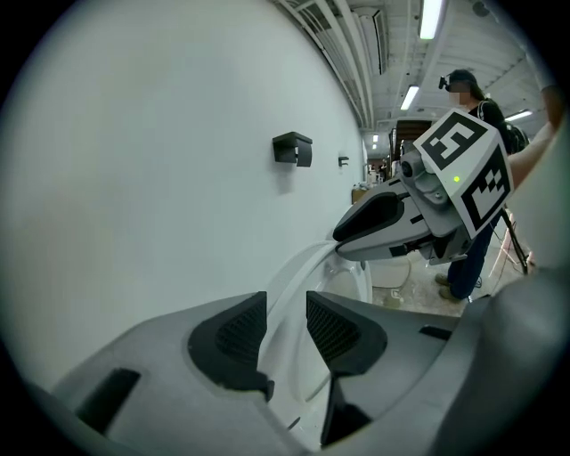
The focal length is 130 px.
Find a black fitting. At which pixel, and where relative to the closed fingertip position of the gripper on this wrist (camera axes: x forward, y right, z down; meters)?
[294, 149], offset (0.379, 0.034, -0.363)

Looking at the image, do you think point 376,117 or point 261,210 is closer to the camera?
point 261,210

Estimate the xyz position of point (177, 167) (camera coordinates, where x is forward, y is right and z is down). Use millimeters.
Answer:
(255, -251, -141)

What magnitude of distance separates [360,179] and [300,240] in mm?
3302

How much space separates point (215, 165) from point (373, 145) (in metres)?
6.999

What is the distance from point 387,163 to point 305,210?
6.234m

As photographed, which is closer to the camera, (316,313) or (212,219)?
(316,313)

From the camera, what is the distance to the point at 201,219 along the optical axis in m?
0.323

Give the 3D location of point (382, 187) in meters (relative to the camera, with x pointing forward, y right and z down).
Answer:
(0.149, 0.129, -0.052)

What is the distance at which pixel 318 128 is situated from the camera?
0.865m

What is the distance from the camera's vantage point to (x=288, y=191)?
627 mm

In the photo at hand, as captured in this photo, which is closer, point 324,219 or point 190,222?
point 190,222

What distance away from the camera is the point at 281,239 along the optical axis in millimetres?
624

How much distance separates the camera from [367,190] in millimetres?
1975

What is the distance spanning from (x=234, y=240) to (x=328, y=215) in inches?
36.48

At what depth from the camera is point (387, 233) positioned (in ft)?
0.365

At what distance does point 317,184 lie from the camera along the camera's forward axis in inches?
35.75

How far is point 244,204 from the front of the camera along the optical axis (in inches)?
17.10
